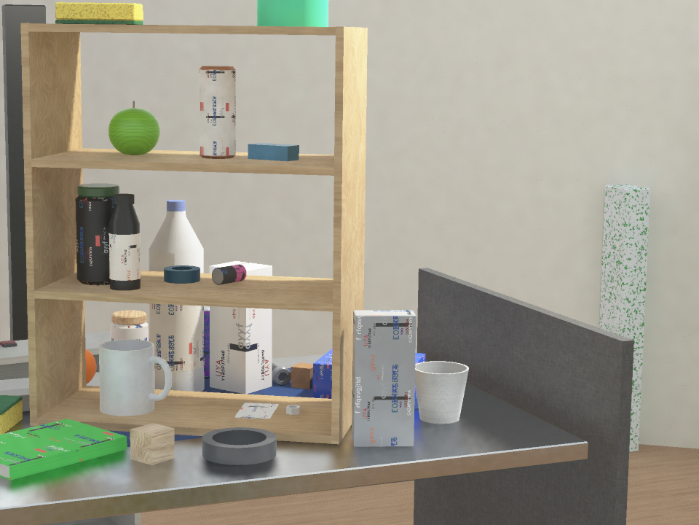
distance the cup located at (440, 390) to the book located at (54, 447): 0.58 metres.
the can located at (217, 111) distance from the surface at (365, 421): 0.50 metres.
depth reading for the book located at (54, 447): 1.96 metres.
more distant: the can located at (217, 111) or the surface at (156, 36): The surface at (156, 36).
